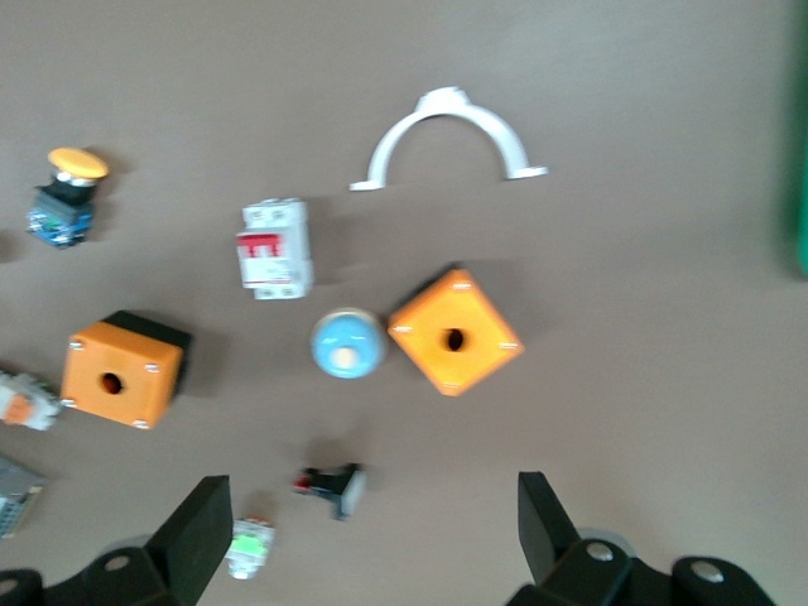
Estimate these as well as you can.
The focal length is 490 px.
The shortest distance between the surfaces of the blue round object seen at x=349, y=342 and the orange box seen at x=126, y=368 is 11.8 centimeters.
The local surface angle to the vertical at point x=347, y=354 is 88 deg.
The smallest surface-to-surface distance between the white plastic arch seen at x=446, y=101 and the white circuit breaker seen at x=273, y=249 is 4.1 centimeters.
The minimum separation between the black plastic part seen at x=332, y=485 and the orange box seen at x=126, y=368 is 15.0 centimeters.
